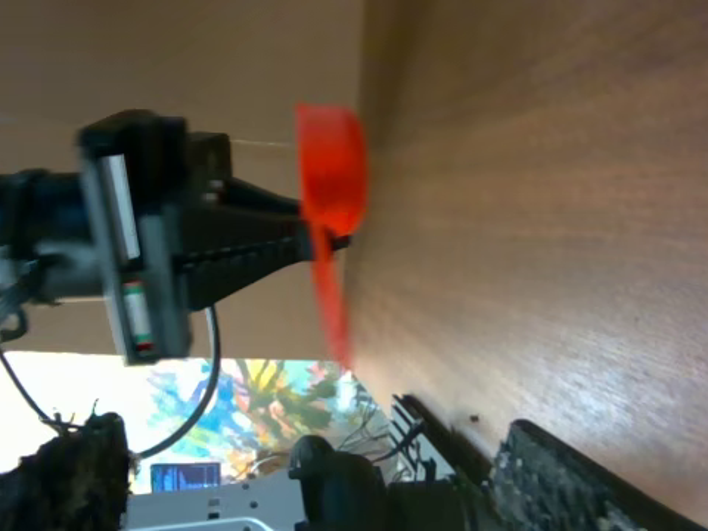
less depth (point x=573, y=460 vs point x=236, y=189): point x=573, y=460
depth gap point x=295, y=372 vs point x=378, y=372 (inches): 68.7
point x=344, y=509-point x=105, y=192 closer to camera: point x=105, y=192
